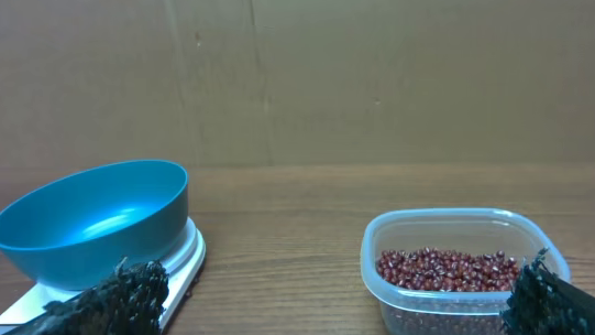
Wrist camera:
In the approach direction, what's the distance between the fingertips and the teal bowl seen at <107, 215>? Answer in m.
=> Around 0.27 meters
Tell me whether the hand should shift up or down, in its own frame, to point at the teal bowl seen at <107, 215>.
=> Down
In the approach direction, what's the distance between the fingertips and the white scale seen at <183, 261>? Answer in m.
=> Around 0.21 meters
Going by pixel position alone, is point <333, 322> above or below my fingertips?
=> Below
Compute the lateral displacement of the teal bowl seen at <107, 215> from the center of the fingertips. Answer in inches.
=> Left: 11 inches
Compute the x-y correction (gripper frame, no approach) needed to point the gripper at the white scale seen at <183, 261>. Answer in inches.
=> Left: 6 inches, down: 7 inches
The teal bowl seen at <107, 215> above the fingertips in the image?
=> Yes
